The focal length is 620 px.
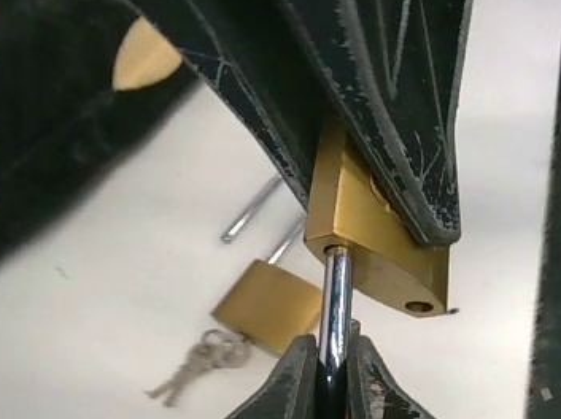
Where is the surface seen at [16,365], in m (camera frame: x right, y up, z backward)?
(-0.164, -0.098, -0.396)

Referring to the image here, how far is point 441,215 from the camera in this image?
0.140 metres

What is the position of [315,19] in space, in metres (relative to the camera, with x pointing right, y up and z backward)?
(0.007, 0.036, -0.122)

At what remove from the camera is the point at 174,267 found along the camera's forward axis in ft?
1.344

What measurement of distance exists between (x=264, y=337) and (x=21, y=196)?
204 mm

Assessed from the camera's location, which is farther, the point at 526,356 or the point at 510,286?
the point at 510,286

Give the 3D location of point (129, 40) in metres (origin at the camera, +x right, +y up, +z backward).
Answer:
(-0.106, 0.119, -0.464)

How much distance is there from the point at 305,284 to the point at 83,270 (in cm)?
16.4

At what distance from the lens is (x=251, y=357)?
35.3 cm

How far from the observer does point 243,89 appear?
0.140 meters

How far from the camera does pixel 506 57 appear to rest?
0.446 metres

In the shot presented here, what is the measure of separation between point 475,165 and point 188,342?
212mm

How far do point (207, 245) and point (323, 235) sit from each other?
29.0 centimetres

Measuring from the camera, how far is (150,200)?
1.485ft

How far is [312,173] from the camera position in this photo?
14.7cm

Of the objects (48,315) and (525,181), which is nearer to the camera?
(525,181)

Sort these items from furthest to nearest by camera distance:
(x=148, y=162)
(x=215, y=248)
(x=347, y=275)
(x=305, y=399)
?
(x=148, y=162)
(x=215, y=248)
(x=347, y=275)
(x=305, y=399)

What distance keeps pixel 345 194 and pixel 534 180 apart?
28.1 centimetres

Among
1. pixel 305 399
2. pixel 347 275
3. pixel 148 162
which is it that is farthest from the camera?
pixel 148 162

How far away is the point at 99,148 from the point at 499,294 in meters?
0.292

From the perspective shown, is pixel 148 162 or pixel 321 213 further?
pixel 148 162

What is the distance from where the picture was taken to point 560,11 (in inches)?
18.12

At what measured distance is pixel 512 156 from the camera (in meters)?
0.391
